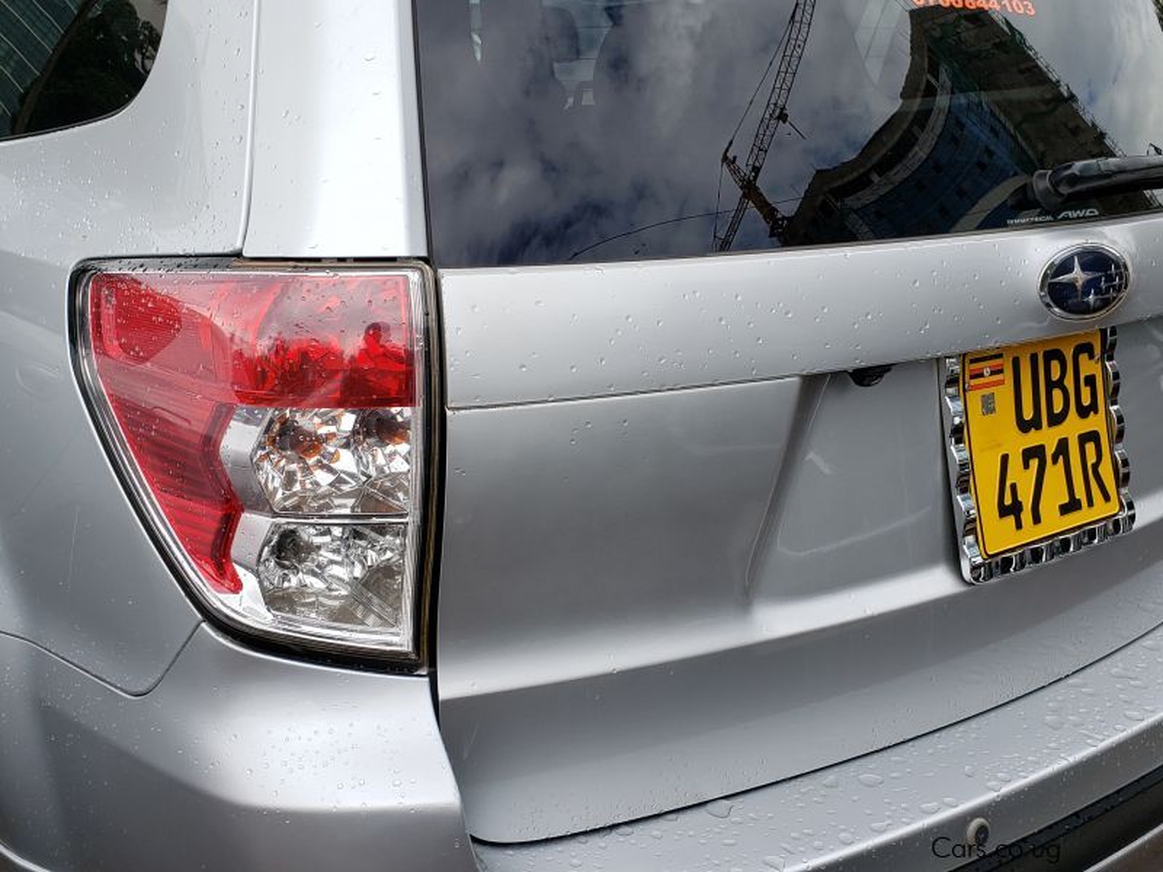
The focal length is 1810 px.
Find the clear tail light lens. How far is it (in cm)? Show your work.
Pixel: (272, 436)
Endpoints: (176, 268), (397, 654)
Apparent span = sqrt((397 - 176)**2 + (654 - 268)**2) = 445 px
Physical span ~ 35.8 cm
Distance from the camera = focal length * physical span / apparent span = 1810 * 35.8 / 445 = 145.6 cm
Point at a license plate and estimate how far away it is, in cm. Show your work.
Pixel: (1035, 452)
Endpoints: (1021, 568), (1053, 339)
Apparent span = sqrt((1053 - 1021)**2 + (568 - 339)**2) = 231 px
Physical span ~ 21.8 cm
Distance from the camera = focal length * physical span / apparent span = 1810 * 21.8 / 231 = 170.8 cm
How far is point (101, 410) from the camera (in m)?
1.507
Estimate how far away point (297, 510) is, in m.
1.454
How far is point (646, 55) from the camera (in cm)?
151.6
